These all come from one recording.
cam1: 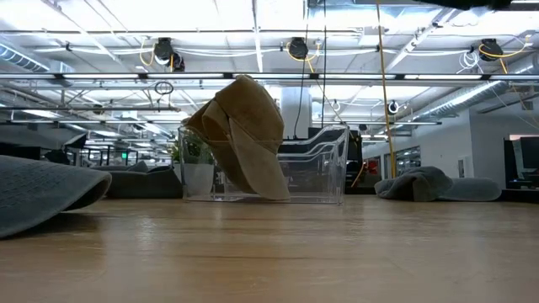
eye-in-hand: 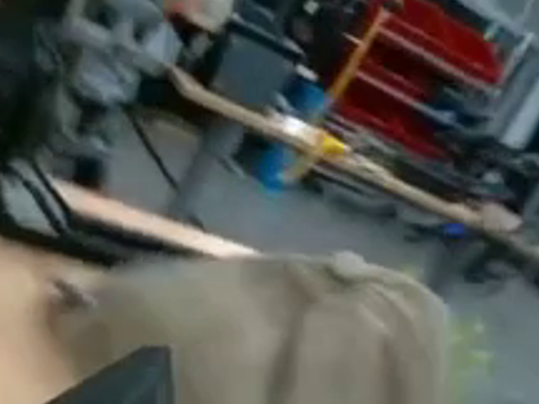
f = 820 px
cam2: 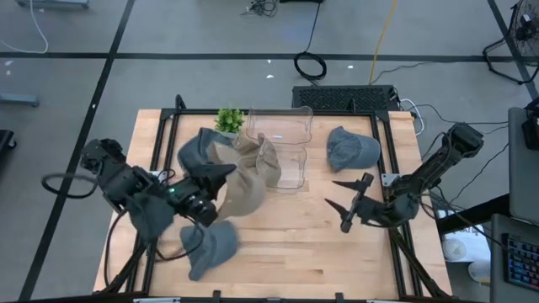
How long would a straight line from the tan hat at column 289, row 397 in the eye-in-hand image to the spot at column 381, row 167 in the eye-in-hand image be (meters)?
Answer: Roughly 2.555 m in a straight line.
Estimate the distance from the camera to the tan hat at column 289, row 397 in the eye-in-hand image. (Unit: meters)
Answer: 0.323 m from the camera.
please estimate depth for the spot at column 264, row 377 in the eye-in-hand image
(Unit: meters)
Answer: I'd say 0.324 m.
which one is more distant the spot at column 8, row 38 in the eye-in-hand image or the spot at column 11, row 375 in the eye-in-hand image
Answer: It would be the spot at column 8, row 38 in the eye-in-hand image.
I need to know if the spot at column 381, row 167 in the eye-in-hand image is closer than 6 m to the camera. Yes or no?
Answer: Yes
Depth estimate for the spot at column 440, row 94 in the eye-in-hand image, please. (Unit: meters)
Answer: Looks like 5.748 m.
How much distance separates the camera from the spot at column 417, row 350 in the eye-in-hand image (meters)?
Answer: It's roughly 0.344 m from the lens.
